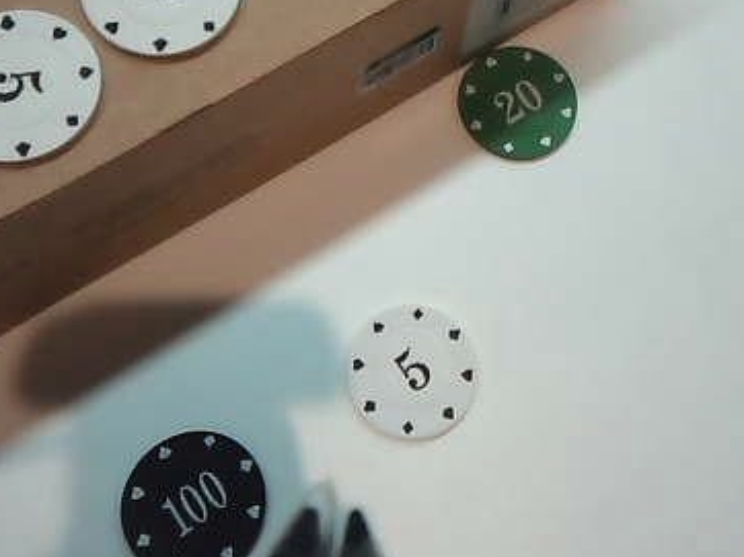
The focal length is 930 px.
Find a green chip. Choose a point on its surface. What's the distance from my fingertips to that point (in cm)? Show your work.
Where the fingertips would meet: at (326, 549), depth: about 9.5 cm
Green chip: at (521, 103), depth: about 30.0 cm
Forward = object depth - fingertip depth = 30.0 - 9.5 = 20.5 cm
Right of the fingertips: about 4.2 cm
Down from the fingertips: about -6.1 cm
Total distance = sqrt(forward^2 + right^2 + down^2) = sqrt(20.5^2 + 4.2^2 + (-6.1)^2) = 21.8 cm
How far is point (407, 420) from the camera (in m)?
0.268
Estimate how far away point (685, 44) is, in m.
0.313
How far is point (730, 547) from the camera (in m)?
0.265
